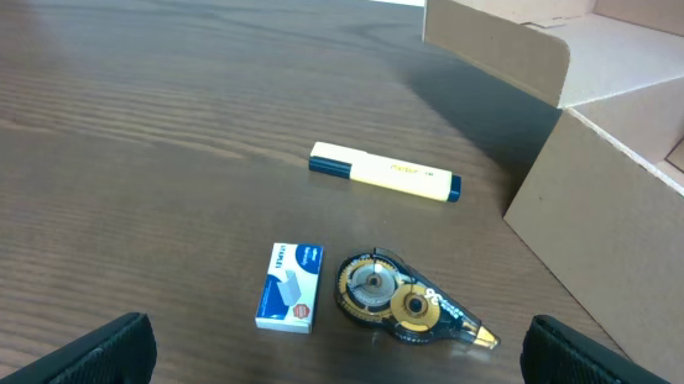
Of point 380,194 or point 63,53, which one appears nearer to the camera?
point 380,194

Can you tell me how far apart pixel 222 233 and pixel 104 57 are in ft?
0.898

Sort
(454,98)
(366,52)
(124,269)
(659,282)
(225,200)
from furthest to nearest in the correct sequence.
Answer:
(366,52) > (454,98) > (225,200) > (124,269) > (659,282)

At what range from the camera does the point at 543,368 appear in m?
0.087

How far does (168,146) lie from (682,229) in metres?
0.333

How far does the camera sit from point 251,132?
1.130 feet

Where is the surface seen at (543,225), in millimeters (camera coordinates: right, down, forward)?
(133, 22, 266)

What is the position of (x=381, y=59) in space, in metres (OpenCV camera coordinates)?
(0.044, -0.146, 0.446)

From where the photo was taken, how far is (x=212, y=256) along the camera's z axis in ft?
0.844

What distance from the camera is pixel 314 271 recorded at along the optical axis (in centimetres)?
23.7

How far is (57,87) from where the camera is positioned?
0.370 metres

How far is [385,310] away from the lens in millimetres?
230

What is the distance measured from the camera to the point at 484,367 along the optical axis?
22.1cm

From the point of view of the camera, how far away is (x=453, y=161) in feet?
1.109

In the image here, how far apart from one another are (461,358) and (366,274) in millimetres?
70

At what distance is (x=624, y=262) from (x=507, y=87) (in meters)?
0.257

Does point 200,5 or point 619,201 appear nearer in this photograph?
point 619,201

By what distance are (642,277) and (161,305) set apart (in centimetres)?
26.4

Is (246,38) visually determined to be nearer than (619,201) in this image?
No

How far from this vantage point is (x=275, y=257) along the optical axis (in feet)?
0.797

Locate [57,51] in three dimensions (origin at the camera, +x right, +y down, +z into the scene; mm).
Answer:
(-298, -147, 412)

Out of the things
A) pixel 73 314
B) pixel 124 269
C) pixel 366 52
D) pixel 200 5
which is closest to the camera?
pixel 73 314

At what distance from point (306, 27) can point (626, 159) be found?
38.8 cm
